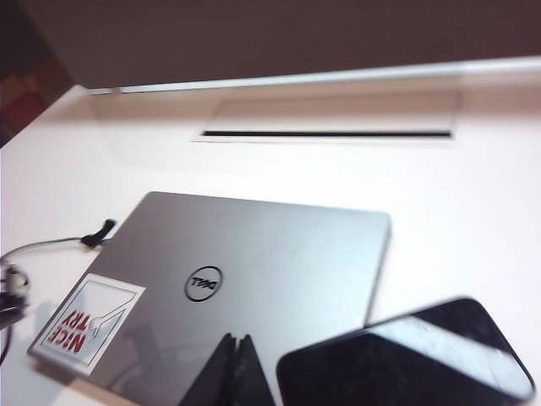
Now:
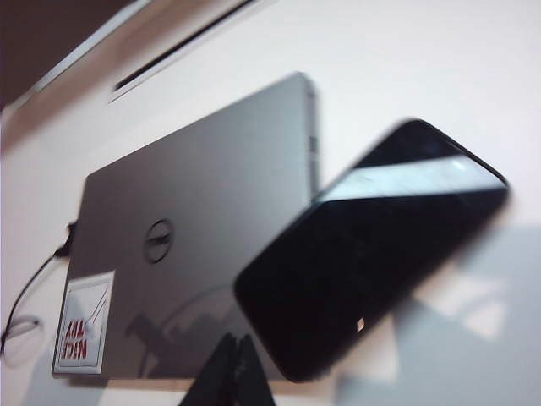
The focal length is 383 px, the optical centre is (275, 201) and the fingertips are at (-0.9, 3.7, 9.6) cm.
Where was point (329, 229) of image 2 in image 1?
[378, 355]
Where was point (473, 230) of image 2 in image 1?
out of view
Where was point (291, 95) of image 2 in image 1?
[373, 227]
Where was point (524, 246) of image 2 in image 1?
out of view
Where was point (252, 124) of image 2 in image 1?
[330, 232]
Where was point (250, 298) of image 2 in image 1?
[287, 380]
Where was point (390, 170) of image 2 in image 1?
[444, 331]
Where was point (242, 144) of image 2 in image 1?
[315, 243]
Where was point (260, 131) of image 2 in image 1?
[336, 241]
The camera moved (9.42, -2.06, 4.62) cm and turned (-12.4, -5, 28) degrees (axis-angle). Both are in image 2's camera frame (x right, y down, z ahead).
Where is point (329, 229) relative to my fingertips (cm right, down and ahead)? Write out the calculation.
In image 1: (378, 355)
Lens distortion: small
With the camera's turn undone = (378, 355) rotated by (12.4, 5, -28) degrees = (449, 200)
Shift in x = 449 - 329 = 120 px
Pixels from centre = 449 - 275 = 174 px
Depth = (focal length * move right - pixels from centre * move ahead) / shift = (383 * 9.42 - 174 * 4.62) / 120 = (3607.86 - 803.88) / 120 = 2803.98 / 120 = 23.4 cm
Right of the camera = (x - centre x) * depth / focal length = (329 - 275) * 23.4 / 383 = 3.3 cm
Down from the camera = (y - centre y) * depth / focal length = (229 - 201) * 23.4 / 383 = 1.7 cm
From the fingertips = (right, down, depth) - fingertips = (3.3, 1.7, 23.4) - (-0.9, 3.7, 9.6) = (4.2, -2.0, 13.8) cm
Between the fingers? no
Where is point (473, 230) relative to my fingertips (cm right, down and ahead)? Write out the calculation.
In image 1: out of view, so can't triangulate
Estimated depth ~ 20.1 cm
Right of the camera = (x - centre x) * depth / focal length = (473 - 275) * 20.1 / 383 = 10.4 cm
Down from the camera = (y - centre y) * depth / focal length = (230 - 201) * 20.1 / 383 = 1.5 cm
From the fingertips = (right, down, depth) - fingertips = (10.4, 1.5, 20.1) - (-0.9, 3.7, 9.6) = (11.3, -2.2, 10.5) cm
Between the fingers? no
